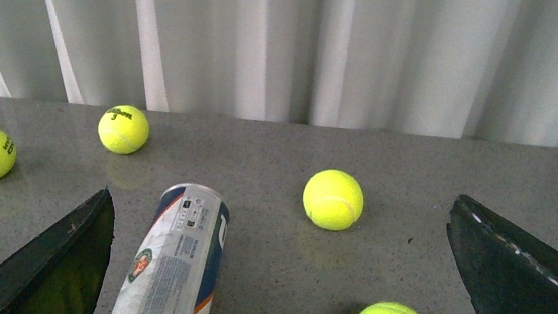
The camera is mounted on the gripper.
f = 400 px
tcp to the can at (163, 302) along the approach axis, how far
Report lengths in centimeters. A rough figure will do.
11 centimetres.
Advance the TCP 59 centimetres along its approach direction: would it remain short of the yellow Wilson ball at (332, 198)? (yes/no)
No.
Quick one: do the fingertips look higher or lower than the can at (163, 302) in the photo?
Higher.
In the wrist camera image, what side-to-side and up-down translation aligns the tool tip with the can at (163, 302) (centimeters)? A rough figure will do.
Left: 7 centimetres, then down: 20 centimetres.
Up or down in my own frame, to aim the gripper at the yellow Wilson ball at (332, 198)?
Down.
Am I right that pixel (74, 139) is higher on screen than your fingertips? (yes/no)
Yes.
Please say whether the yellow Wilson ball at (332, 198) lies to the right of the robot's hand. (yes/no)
Yes.
